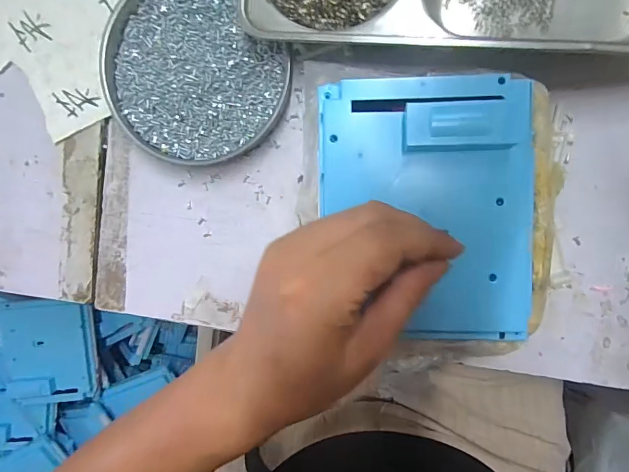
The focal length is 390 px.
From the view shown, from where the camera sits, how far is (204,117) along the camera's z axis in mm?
301

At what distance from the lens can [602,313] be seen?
26.7 centimetres

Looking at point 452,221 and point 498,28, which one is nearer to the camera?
point 452,221

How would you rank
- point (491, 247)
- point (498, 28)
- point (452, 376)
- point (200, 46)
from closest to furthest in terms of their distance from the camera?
point (491, 247)
point (498, 28)
point (200, 46)
point (452, 376)

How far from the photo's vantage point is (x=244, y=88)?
0.29m

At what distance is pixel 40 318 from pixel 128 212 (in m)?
0.42

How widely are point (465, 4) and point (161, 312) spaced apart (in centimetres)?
32.5

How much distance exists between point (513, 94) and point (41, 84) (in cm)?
34.7

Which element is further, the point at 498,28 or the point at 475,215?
the point at 498,28

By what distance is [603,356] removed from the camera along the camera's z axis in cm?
26.8

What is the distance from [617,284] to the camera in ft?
0.87

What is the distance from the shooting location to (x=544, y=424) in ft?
1.11

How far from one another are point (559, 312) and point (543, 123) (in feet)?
0.45

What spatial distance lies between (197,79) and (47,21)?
0.435 ft

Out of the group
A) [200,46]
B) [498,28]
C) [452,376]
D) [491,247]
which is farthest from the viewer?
[452,376]

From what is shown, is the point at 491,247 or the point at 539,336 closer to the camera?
the point at 491,247

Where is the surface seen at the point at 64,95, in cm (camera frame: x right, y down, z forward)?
(-19.7, -11.1, 31.9)

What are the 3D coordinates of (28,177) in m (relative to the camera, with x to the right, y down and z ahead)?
(-0.234, -0.048, 0.333)

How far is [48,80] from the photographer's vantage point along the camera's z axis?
0.32 meters

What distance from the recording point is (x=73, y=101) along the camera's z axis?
0.32 meters

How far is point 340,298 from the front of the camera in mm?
150

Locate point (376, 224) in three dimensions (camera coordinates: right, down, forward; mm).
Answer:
(27, -5, 165)

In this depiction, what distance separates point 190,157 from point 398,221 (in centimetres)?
19.1
